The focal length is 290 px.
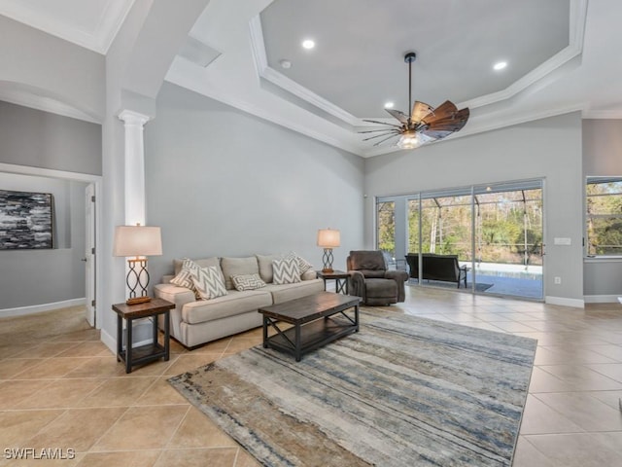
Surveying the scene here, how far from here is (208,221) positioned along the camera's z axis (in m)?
4.36

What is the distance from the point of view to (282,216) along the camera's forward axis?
550cm

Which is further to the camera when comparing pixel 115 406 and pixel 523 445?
pixel 115 406

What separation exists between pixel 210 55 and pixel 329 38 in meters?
1.47

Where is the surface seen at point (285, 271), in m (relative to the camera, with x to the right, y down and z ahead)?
(-0.42, 0.62, 4.63)

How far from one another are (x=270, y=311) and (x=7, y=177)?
500 centimetres

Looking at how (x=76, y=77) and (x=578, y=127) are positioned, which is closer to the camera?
(x=76, y=77)

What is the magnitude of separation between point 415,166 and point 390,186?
759mm

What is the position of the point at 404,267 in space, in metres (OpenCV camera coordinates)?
(2.43, 0.87, 7.41)

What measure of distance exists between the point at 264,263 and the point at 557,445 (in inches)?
149

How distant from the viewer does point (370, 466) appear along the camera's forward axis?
157cm

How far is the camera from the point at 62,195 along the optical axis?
5.04 metres

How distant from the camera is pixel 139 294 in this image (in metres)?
3.15

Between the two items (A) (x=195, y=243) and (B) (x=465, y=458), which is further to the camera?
(A) (x=195, y=243)

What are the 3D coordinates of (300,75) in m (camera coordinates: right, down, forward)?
(-0.15, -2.38, 4.32)

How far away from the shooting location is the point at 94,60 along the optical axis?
3.10 meters

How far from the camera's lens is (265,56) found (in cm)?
384

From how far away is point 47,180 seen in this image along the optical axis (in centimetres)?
489

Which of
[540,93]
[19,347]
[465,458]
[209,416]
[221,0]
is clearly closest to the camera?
[465,458]

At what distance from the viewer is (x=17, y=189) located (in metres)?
4.66

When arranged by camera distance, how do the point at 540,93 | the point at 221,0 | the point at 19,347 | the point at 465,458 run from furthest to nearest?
the point at 540,93 > the point at 19,347 > the point at 221,0 > the point at 465,458

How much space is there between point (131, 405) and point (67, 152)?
340 centimetres

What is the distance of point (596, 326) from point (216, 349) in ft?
16.3
